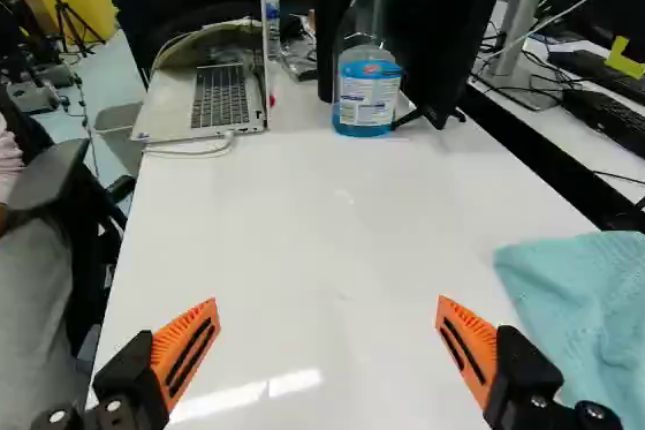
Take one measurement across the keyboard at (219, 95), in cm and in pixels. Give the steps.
Actual size ≈ 10.0 cm
Endpoints: (194, 98), (246, 93)
Size in pixels = √((246 − 194)² + (98 − 93)²) = 52 px
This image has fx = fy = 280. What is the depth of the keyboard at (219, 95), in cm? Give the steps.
Distance from the camera = focal length × actual size / size in pixels = 280 × 10.0 / 52 = 53.8 cm
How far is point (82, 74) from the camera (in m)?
2.46
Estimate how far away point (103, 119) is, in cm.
133.8
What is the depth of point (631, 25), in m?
0.44
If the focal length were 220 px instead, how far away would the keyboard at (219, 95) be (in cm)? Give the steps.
Distance from the camera = focal length × actual size / size in pixels = 220 × 10.0 / 52 = 42.3 cm
